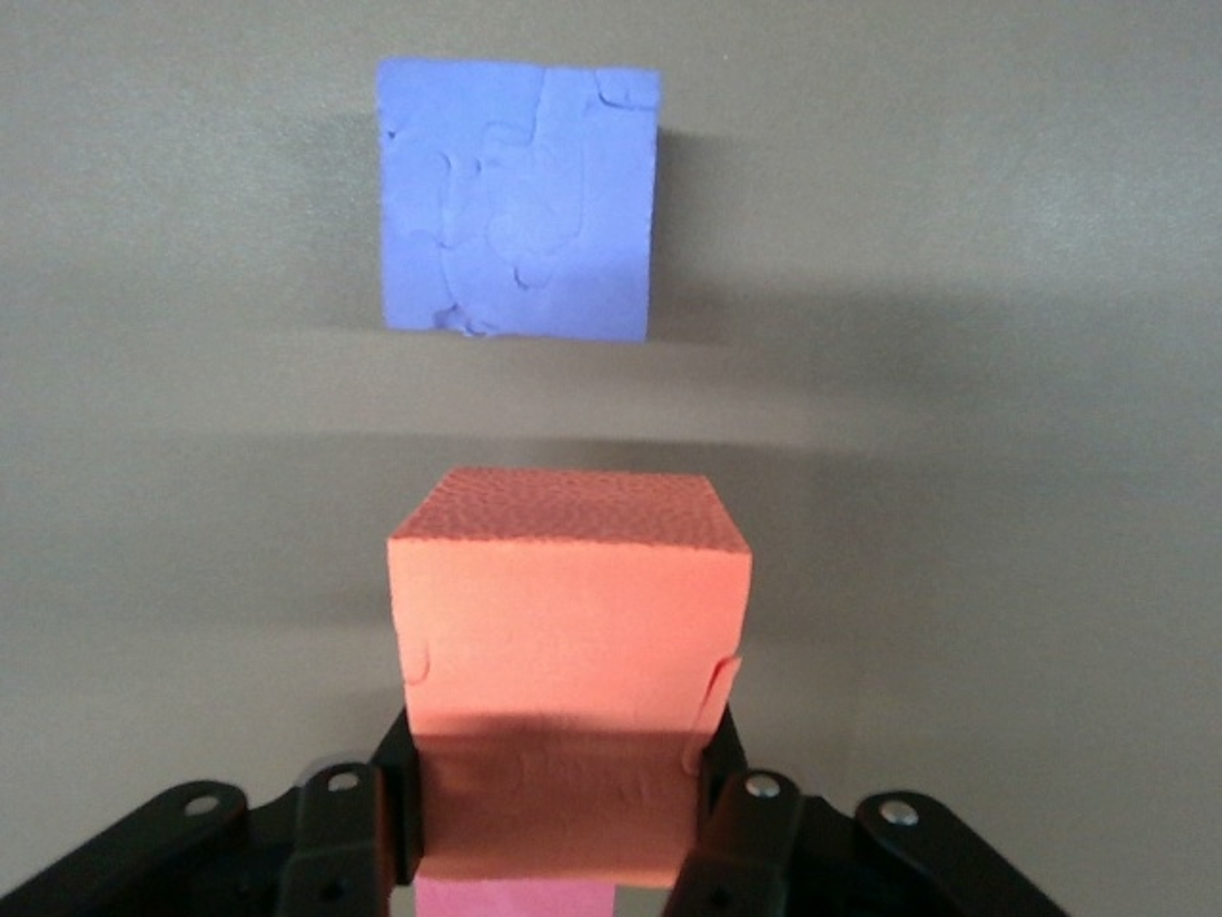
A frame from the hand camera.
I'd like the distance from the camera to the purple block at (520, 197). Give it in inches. 6.6 in
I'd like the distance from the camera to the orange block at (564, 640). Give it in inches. 4.8 in
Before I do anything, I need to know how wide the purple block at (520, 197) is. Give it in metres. 0.062 m
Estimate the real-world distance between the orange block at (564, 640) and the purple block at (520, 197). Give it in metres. 0.102 m
